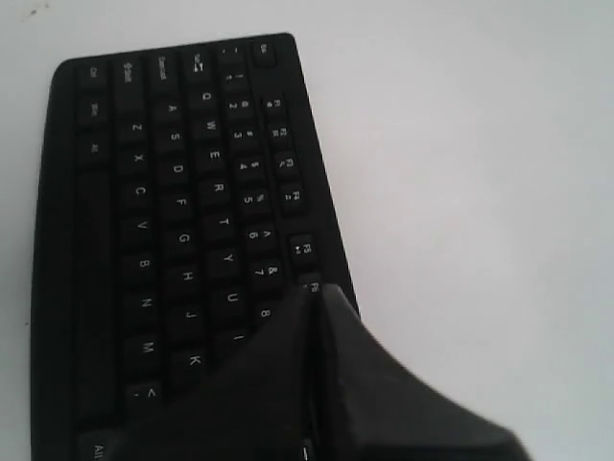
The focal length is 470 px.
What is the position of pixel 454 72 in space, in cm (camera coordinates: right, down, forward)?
(9.5, -8.9, 30.5)

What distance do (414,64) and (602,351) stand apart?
194mm

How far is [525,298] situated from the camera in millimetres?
248

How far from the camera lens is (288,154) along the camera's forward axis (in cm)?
24.7

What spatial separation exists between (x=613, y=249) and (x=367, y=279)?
0.14 metres

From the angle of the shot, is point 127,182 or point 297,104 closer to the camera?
point 127,182

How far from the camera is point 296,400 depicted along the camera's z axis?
65 millimetres

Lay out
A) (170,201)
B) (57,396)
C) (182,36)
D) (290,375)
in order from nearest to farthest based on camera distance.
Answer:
(290,375), (57,396), (170,201), (182,36)

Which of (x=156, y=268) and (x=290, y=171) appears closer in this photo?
(x=156, y=268)

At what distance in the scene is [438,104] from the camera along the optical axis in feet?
0.96

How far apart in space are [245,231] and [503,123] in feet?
0.57

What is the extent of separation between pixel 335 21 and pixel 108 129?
0.529 ft

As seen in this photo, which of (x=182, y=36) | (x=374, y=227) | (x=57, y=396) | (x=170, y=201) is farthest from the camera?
(x=182, y=36)

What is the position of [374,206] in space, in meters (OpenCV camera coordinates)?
(0.038, -0.003, 0.261)

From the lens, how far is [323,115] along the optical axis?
28.3 cm

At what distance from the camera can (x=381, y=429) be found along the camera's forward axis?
5.6 centimetres

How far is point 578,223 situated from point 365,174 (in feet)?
0.40

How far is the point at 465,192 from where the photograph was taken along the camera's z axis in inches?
10.61

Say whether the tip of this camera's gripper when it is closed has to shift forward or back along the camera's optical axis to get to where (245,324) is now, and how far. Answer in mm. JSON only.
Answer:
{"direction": "forward", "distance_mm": 91}

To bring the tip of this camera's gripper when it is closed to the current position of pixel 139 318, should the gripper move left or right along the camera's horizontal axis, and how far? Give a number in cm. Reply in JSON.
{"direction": "left", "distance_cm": 7.5}

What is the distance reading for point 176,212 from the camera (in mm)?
232

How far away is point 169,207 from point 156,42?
0.13m

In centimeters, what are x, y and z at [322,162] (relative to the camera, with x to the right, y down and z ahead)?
(0.9, -2.6, 25.0)

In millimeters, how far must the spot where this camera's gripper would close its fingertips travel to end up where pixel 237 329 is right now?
97

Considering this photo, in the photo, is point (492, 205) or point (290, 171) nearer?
point (290, 171)

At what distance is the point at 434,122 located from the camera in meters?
0.29

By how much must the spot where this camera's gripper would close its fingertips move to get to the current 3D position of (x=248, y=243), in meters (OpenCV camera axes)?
(-0.029, -0.019, 0.106)
